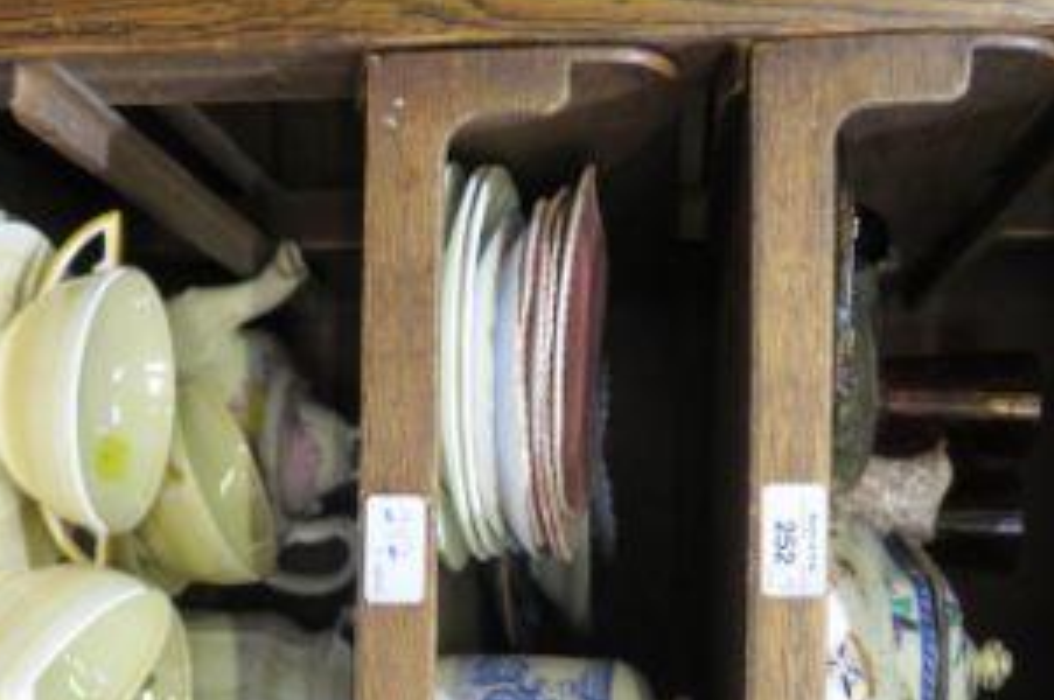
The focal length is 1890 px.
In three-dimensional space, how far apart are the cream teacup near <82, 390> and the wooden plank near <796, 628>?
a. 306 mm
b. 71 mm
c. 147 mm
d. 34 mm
a
